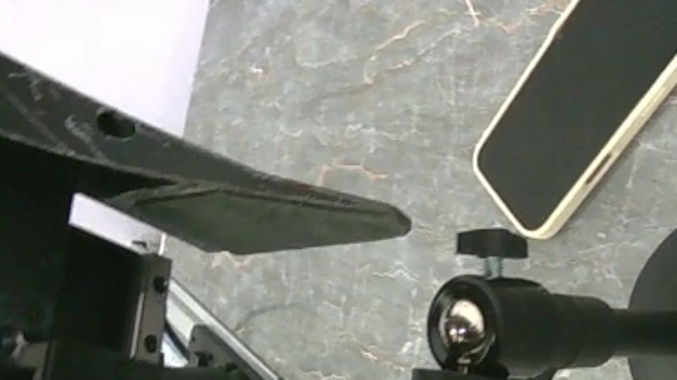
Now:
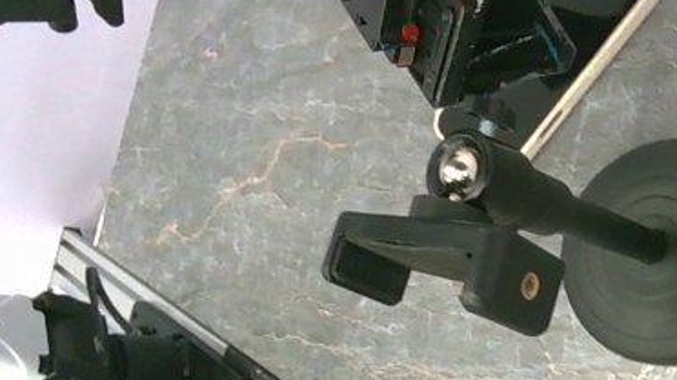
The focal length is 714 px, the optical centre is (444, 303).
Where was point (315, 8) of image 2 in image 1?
[353, 25]
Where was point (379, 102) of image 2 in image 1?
[419, 131]
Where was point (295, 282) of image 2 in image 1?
[340, 320]
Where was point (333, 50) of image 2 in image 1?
[373, 70]
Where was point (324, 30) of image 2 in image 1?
[363, 48]
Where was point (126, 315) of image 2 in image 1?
[185, 339]
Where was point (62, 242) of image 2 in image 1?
hidden
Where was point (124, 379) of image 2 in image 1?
out of view
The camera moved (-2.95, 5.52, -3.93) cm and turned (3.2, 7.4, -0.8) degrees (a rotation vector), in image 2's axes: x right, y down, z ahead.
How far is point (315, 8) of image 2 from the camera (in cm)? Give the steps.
In image 1: (353, 25)
Lens distortion: small
Corrected for the turn = (353, 25) rotated by (-3.2, -7.4, 0.8) degrees = (264, 62)
Shift in y = 62 - 8 = 54 px
Pixels from centre = 62 - 303 = -241 px
Depth = (focal length × move down - pixels from centre × move ahead) / shift = (714 × 5.52 - (-241) × (-3.93)) / 54 = (3941.28 - 947.13) / 54 = 2994.15 / 54 = 55.4 cm
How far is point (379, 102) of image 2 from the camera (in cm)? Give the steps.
In image 1: (419, 131)
Lens distortion: small
Corrected for the turn = (419, 131) rotated by (-3.2, -7.4, 0.8) degrees = (329, 170)
Shift in y = 170 - 102 = 68 px
Pixels from centre = 170 - 303 = -133 px
Depth = (focal length × move down - pixels from centre × move ahead) / shift = (714 × 5.52 - (-133) × (-3.93)) / 68 = (3941.28 - 522.69) / 68 = 3418.59 / 68 = 50.3 cm
